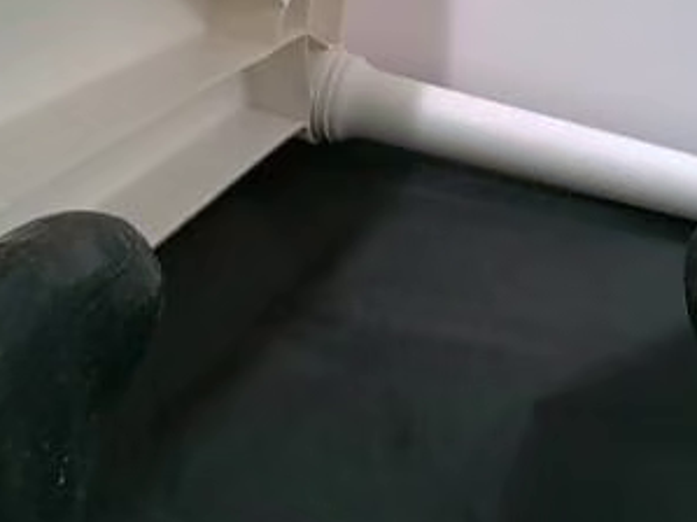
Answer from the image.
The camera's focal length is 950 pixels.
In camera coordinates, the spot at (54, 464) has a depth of 8 centimeters.
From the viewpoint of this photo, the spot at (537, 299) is 43 centimeters away.
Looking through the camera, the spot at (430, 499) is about 32 centimeters away.
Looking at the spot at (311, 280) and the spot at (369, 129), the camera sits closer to the spot at (311, 280).
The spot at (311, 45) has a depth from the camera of 50 centimeters.
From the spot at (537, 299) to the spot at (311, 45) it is 18 centimeters.
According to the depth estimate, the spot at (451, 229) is 47 centimeters from the camera.
